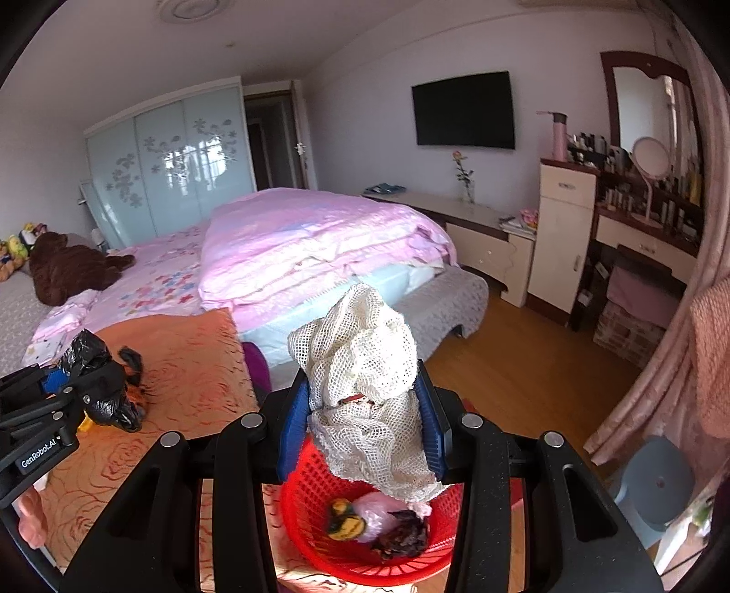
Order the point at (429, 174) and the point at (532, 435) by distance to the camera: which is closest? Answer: the point at (532, 435)
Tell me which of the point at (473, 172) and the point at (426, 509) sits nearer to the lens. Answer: the point at (426, 509)
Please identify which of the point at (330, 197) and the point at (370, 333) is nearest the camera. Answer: the point at (370, 333)
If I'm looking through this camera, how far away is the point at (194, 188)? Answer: about 2.9 m
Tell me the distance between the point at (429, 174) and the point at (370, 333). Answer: about 2.3 m
